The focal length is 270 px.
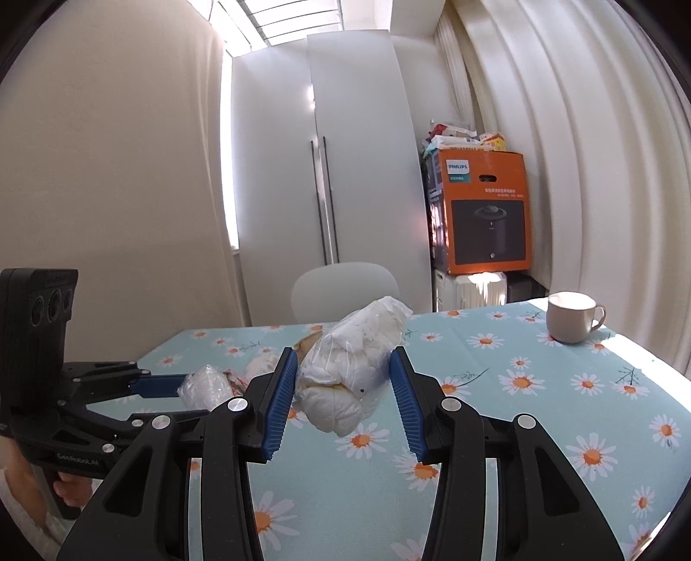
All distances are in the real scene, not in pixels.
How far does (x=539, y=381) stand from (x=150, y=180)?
931 millimetres

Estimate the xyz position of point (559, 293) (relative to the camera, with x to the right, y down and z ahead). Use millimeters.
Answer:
(407, 10, 369)

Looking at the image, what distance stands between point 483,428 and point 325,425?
0.228ft

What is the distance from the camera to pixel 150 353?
499 millimetres

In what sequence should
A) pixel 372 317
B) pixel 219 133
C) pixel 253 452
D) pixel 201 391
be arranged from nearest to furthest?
1. pixel 253 452
2. pixel 372 317
3. pixel 201 391
4. pixel 219 133

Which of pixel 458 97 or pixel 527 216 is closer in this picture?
pixel 527 216

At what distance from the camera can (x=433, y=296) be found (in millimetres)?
1349

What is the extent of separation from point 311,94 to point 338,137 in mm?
327

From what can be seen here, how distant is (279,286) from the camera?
1.396 m

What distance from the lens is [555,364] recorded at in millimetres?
285

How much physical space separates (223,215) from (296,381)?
1143 mm

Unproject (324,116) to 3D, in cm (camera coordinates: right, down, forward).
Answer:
(-7.4, -88.6, 116.9)

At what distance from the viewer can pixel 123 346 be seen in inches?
16.90

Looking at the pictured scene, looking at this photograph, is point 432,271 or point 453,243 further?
point 432,271

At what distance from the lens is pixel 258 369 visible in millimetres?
337

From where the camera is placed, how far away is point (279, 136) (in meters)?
1.216

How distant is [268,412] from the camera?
0.077m

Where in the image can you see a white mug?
[569,316]
